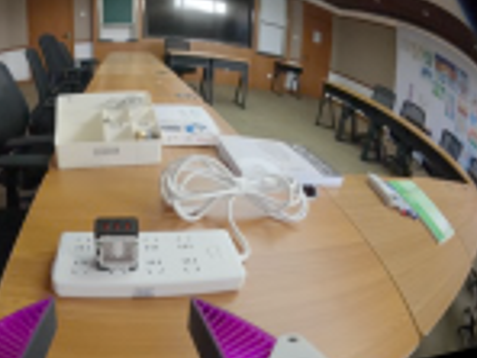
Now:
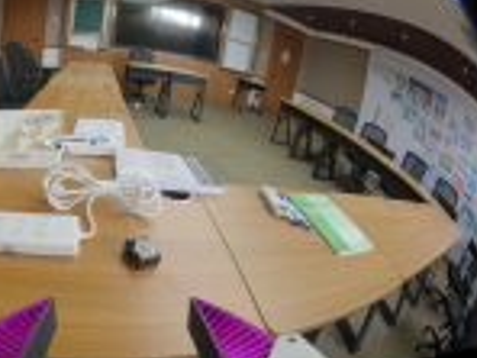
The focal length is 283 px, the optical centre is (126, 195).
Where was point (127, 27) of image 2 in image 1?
[157, 17]
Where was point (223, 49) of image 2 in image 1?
[257, 33]
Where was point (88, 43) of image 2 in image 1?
[120, 35]
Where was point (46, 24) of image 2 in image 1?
[74, 19]
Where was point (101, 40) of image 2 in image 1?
[133, 31]
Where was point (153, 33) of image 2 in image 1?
[185, 21]
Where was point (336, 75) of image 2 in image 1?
[368, 54]
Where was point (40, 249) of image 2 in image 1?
[192, 287]
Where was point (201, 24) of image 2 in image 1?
[232, 8]
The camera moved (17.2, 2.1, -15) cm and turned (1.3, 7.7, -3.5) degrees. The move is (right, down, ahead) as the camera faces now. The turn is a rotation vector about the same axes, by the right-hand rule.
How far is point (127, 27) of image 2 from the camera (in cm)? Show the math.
Match in image 1: (157, 17)
Lens distortion: too large to triangulate
Depth by eye ≈ 486.2 cm
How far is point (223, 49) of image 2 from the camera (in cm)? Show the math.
Match in image 1: (257, 33)
Lens distortion: too large to triangulate
Depth by eye ≈ 526.5 cm
